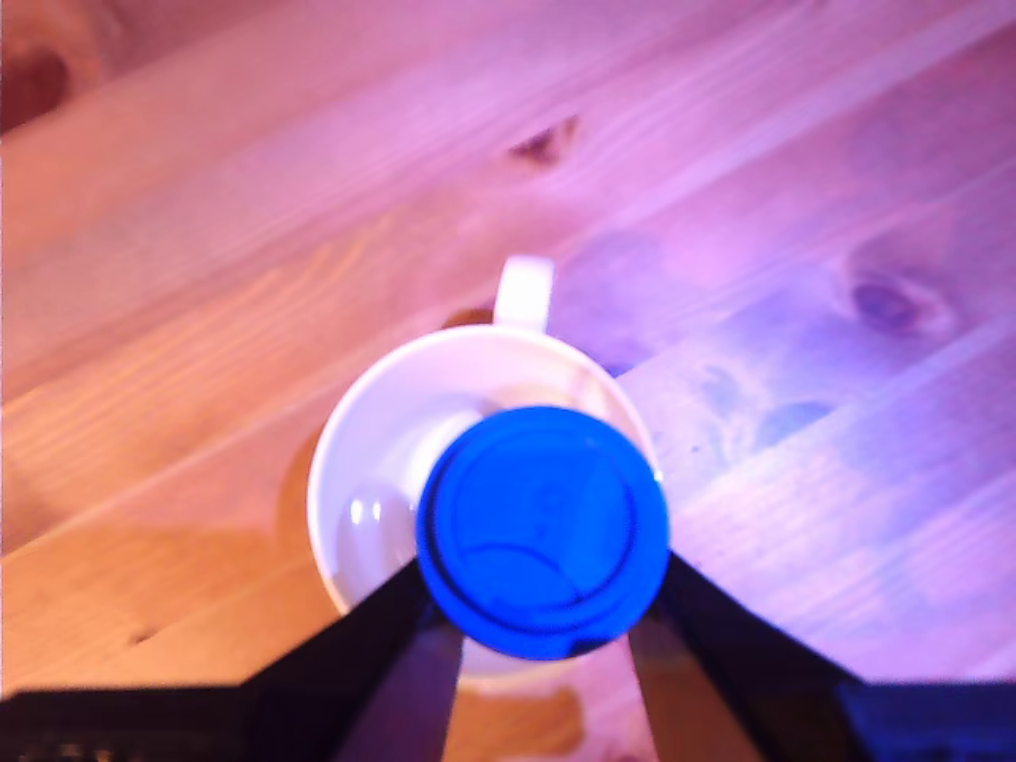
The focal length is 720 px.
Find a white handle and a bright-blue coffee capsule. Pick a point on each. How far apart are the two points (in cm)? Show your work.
White handle: at (523, 291), depth ≈ 19.2 cm
Bright-blue coffee capsule: at (542, 529), depth ≈ 9.3 cm
Gap across the image ≈ 4.3 cm
Depth gap = 19.2 - 9.3 = 9.9 cm
Distance = √(gap across the image² + depth gap²) = √(4.3² + 9.9²) = 10.8 cm
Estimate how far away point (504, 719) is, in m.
0.23
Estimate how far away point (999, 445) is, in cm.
24.7
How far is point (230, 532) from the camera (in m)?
0.24
